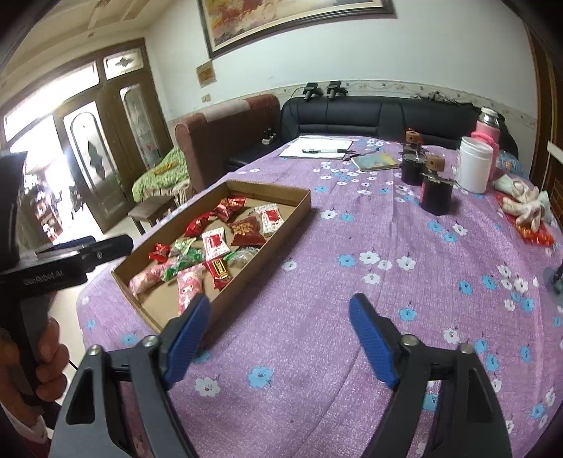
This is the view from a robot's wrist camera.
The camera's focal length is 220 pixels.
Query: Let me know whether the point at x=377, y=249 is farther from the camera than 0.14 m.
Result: yes
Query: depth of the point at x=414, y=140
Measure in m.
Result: 0.39 m
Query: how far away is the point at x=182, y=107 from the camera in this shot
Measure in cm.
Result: 244 cm
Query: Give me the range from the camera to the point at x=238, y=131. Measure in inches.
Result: 58 in
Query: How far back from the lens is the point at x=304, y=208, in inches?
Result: 13 in
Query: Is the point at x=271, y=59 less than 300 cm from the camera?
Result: yes
